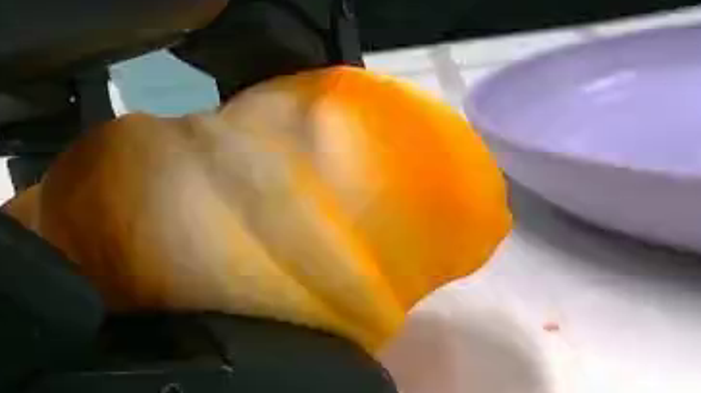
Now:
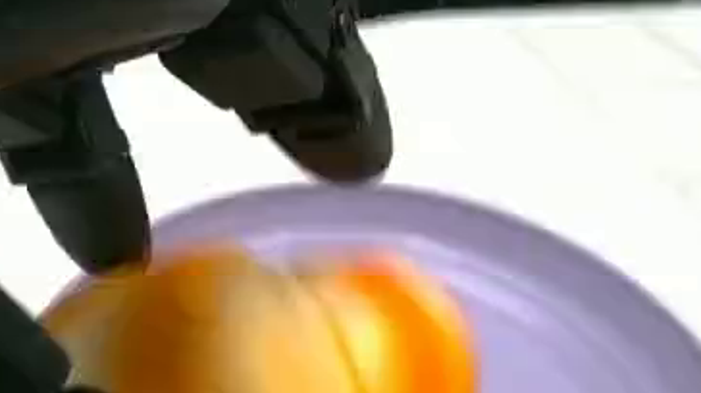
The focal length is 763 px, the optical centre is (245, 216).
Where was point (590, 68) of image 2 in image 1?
out of view
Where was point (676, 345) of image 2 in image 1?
out of view
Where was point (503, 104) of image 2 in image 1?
out of view
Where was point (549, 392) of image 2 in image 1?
out of view
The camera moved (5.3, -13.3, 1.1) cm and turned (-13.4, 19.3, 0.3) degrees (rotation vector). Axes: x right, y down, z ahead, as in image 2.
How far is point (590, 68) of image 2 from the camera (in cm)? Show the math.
In image 1: out of view, so can't triangulate
Estimated depth ≈ 43.4 cm
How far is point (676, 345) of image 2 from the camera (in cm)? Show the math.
In image 1: out of view, so can't triangulate
Estimated depth ≈ 22.1 cm
